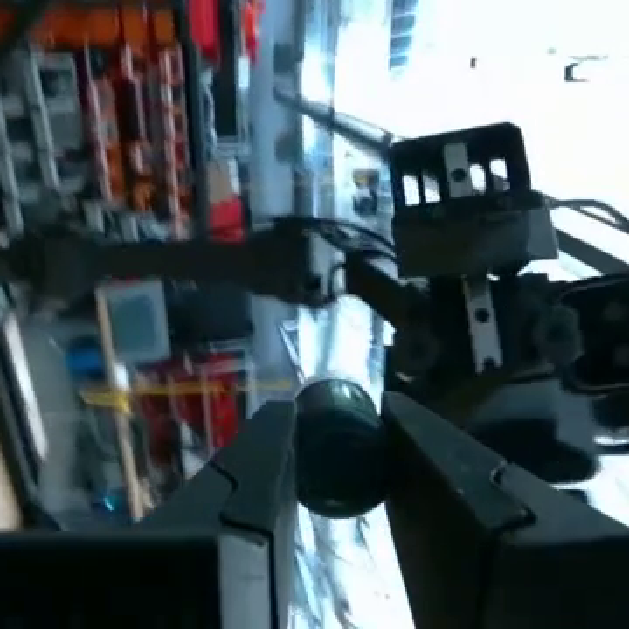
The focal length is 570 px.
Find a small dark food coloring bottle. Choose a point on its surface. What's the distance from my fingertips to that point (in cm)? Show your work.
Where the fingertips would meet: pixel (336, 413), depth ≈ 10.9 cm
Small dark food coloring bottle: pixel (336, 444), depth ≈ 9.3 cm
Forward = object depth - fingertip depth = 9.3 - 10.9 = -1.6 cm
Right of the fingertips ≈ -0.2 cm
Down from the fingertips ≈ 0.2 cm
Straight-line distance = sqrt(forward^2 + right^2 + down^2) = sqrt((-1.6)^2 + (-0.2)^2 + 0.2^2) = 1.6 cm
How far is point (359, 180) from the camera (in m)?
4.87
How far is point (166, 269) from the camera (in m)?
0.61
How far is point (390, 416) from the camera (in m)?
0.09
